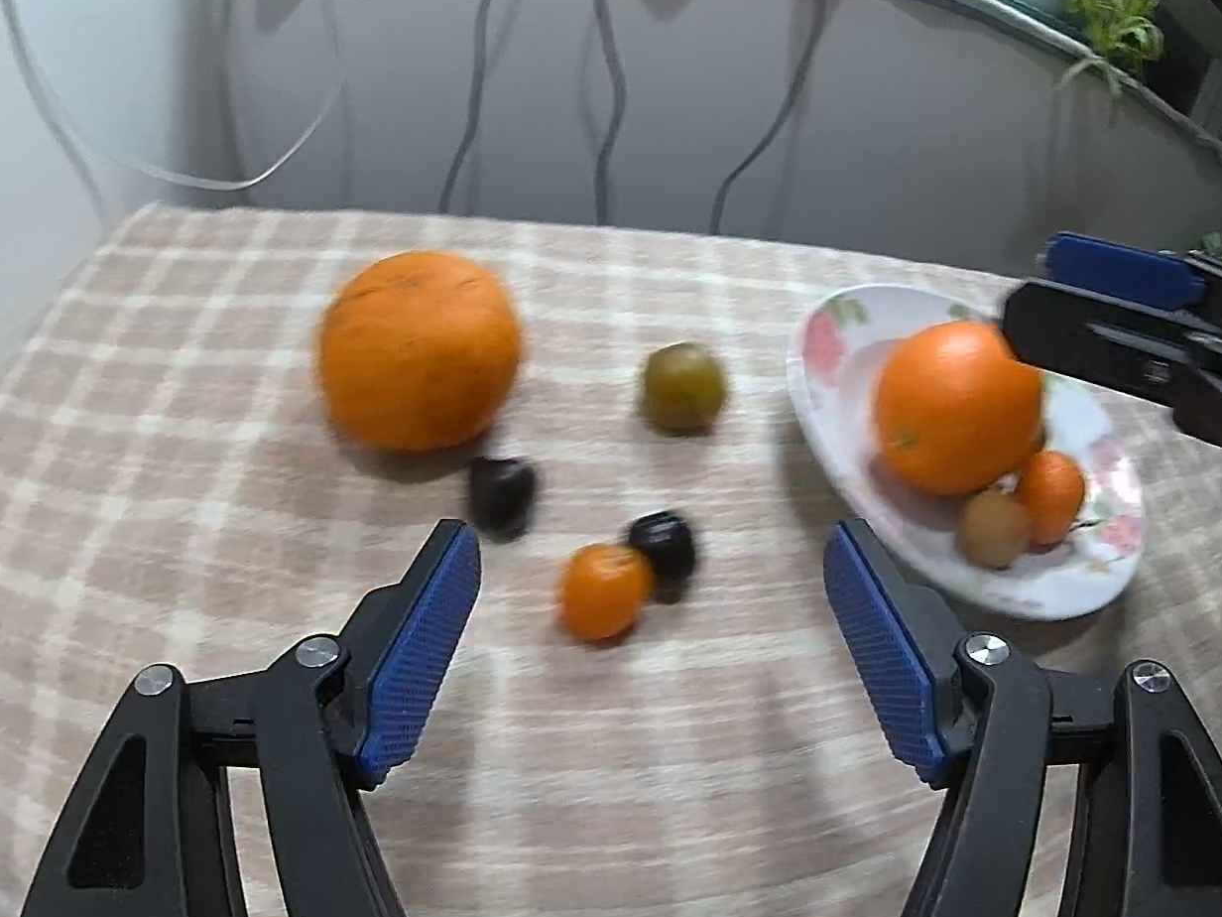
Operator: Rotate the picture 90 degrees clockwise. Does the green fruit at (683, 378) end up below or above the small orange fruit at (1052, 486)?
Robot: above
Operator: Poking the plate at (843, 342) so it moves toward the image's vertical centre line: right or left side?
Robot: right
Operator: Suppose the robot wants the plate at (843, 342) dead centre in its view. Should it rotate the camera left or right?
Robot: right
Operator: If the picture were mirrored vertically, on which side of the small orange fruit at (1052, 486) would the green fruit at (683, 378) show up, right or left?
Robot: left
